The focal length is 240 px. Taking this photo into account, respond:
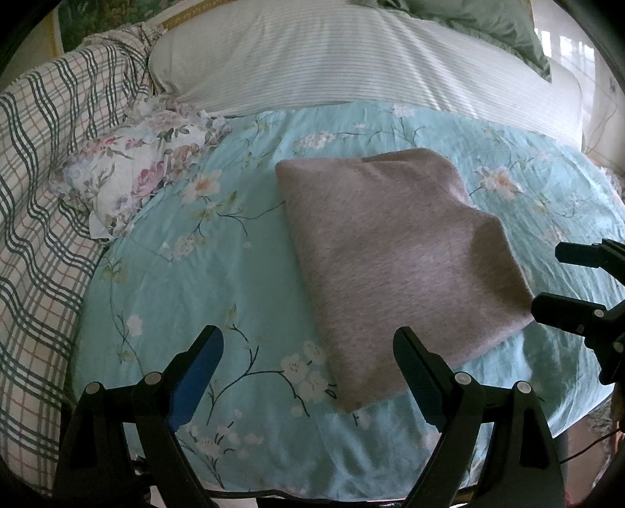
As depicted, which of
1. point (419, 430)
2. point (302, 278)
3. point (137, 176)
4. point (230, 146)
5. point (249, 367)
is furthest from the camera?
point (230, 146)

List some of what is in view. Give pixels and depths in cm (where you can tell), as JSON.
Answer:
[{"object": "plaid blanket", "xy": [39, 195]}, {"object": "green pillow", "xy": [480, 23]}, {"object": "pinkish-grey garment", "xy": [395, 250], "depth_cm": 22.6}, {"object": "striped white pillow", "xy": [351, 58], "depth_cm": 41.1}, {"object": "light-blue floral sheet", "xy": [219, 273], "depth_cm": 28.4}, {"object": "crumpled floral cloth", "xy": [129, 172], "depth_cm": 37.2}]

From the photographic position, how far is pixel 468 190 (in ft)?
1.100

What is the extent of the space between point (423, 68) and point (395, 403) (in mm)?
670

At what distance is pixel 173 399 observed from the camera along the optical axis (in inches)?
2.40

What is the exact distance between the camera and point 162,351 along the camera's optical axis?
0.224 m

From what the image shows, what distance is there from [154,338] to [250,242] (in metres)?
0.175

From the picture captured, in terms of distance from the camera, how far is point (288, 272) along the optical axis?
271mm

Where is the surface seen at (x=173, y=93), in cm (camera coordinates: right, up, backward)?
(-39.2, 49.1, -49.3)

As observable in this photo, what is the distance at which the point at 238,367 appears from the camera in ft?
0.686

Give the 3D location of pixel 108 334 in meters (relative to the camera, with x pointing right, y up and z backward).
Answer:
(-0.277, -0.100, -0.240)

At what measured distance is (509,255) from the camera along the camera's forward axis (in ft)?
0.619

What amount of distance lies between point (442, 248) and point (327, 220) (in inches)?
5.02

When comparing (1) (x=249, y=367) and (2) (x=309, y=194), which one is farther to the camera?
(2) (x=309, y=194)

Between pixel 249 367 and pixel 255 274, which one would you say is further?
pixel 255 274

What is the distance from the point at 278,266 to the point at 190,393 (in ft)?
0.689

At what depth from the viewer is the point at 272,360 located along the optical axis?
0.692 feet

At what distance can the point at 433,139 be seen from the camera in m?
0.414
